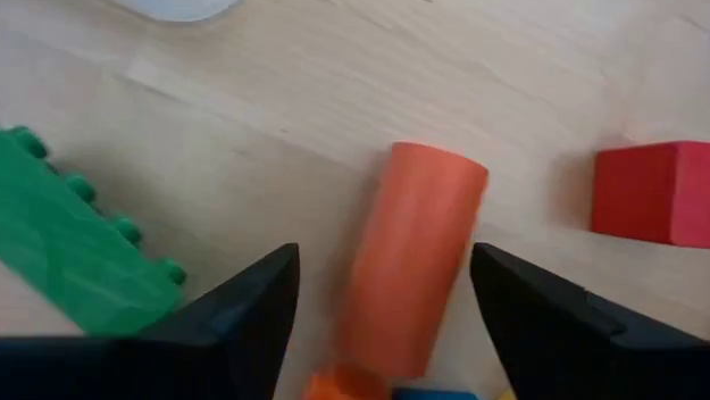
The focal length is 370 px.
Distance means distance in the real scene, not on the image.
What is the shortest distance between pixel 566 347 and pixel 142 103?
0.127 m

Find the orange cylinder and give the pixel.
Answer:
[415, 261]

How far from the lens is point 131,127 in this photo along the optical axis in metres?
0.114

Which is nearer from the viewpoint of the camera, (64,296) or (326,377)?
(64,296)

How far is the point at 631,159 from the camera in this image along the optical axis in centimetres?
11.5

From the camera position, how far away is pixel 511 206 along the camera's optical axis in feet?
0.413

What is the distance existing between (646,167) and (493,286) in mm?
66

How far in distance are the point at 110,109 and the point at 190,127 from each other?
0.080 ft

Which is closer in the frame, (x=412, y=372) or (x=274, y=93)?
(x=412, y=372)

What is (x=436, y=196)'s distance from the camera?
0.096m

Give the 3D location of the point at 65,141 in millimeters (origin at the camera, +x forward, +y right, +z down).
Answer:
(112, -89, -18)

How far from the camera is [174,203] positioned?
0.380 feet

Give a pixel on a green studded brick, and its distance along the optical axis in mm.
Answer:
[71,240], 85 mm

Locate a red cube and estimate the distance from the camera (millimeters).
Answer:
(659, 193), 106 millimeters

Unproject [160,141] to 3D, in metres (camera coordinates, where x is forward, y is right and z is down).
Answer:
(0.115, -0.061, -0.018)

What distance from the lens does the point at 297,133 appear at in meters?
0.118

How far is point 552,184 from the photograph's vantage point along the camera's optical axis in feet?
0.416

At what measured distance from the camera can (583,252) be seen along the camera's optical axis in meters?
0.129

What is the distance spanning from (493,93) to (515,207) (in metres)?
0.039
